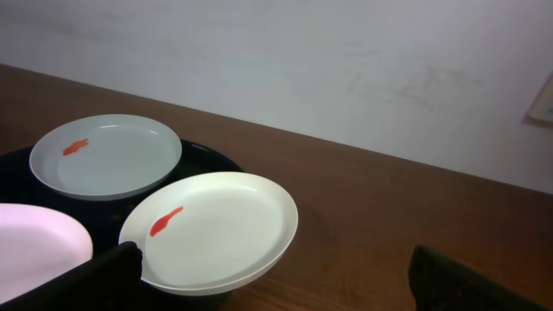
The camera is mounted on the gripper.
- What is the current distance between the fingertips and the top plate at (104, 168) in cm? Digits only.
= 39
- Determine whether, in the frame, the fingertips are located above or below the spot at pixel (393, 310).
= above
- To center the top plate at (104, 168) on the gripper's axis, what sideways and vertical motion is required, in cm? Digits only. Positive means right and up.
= [-25, -11]
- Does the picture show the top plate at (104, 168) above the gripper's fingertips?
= yes
